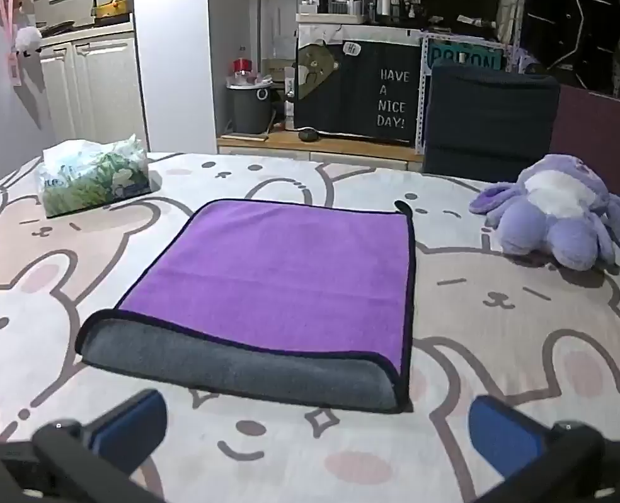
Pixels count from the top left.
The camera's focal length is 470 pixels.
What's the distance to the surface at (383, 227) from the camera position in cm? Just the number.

60.3

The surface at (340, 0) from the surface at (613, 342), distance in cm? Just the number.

209.1

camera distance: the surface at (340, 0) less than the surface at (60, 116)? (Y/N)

Y

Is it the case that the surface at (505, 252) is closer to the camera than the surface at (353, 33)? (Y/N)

Y

